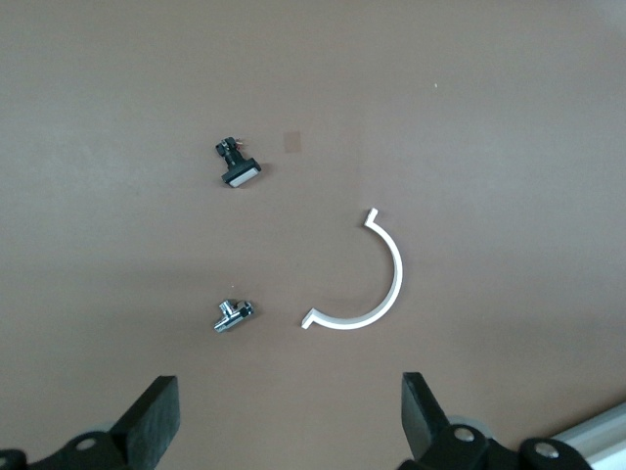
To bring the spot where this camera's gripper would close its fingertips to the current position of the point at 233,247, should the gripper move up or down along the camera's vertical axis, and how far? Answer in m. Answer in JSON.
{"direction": "up", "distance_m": 0.051}

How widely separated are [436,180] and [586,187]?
0.693 feet

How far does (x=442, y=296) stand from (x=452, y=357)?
0.304 feet

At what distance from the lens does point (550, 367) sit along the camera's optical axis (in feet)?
1.80

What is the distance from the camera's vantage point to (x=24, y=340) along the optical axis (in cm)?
55.8

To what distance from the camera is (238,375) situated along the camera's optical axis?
21.91 inches

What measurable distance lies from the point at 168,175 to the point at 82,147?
0.427ft

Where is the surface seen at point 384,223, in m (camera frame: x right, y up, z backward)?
(0.097, 0.022, -0.537)

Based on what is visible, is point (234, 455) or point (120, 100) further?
point (234, 455)

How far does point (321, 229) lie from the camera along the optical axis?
0.54 metres

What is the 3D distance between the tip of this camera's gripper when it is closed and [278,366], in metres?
0.41

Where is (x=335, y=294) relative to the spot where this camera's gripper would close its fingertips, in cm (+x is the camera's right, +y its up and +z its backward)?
(3.8, -1.7, -38.1)

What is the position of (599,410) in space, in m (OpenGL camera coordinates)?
(0.414, -0.251, -0.551)

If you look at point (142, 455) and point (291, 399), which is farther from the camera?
point (291, 399)

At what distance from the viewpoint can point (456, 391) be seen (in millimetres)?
553

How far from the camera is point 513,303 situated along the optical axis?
0.54 metres

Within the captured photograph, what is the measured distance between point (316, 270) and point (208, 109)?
0.895 ft

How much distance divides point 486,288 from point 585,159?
0.23 meters

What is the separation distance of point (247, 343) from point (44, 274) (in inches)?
12.39

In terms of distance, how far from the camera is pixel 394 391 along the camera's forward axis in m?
0.55

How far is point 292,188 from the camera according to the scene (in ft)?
1.76

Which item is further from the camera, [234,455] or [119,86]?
[234,455]

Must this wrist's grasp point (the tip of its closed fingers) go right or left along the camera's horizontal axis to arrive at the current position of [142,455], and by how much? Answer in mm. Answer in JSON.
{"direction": "left", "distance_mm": 45}

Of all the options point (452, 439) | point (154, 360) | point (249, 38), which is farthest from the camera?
point (154, 360)

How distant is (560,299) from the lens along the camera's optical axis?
0.54 metres

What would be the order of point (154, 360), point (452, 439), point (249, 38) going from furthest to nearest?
point (154, 360) → point (249, 38) → point (452, 439)

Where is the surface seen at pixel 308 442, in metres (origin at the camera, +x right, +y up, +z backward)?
(-0.011, -0.302, -0.562)
